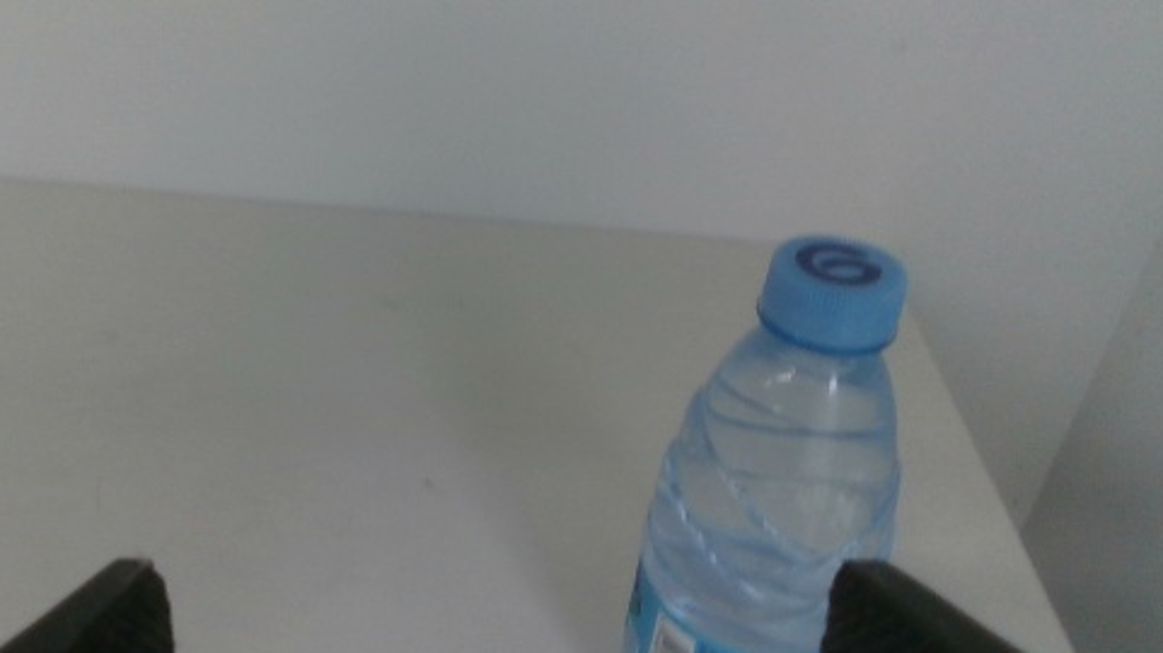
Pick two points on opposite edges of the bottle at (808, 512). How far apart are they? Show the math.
Actual size: about 6.2 cm
Endpoints: (660, 471), (893, 536)
Size in pixels = sqrt((893 - 660)^2 + (536 - 471)^2) = 242 px
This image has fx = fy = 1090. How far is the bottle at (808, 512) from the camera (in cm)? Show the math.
Distance = focal length * actual size / size in pixels = 1090 * 6.2 / 242 = 27.9 cm
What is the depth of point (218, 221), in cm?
58.9
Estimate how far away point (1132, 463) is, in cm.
59.7
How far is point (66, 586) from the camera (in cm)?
37.7
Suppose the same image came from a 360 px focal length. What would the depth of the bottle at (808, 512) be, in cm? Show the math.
Distance = focal length * actual size / size in pixels = 360 * 6.2 / 242 = 9.2 cm
